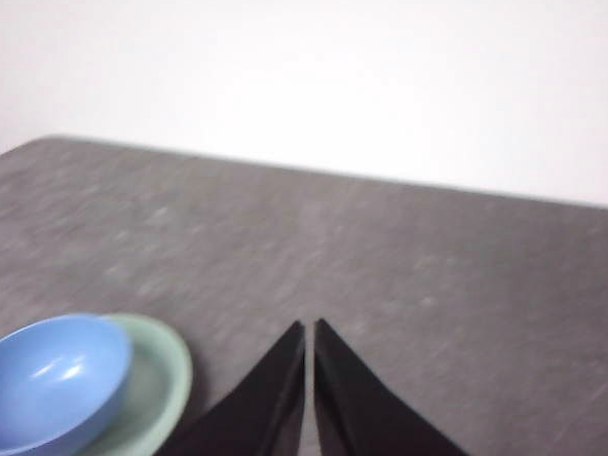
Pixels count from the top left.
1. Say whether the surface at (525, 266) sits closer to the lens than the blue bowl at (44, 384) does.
no
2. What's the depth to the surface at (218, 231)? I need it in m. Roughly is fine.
0.65 m
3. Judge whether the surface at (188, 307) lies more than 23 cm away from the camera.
yes
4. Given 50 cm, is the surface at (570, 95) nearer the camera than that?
no
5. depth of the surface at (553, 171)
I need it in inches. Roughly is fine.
26 in
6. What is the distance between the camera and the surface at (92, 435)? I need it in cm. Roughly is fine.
35 cm
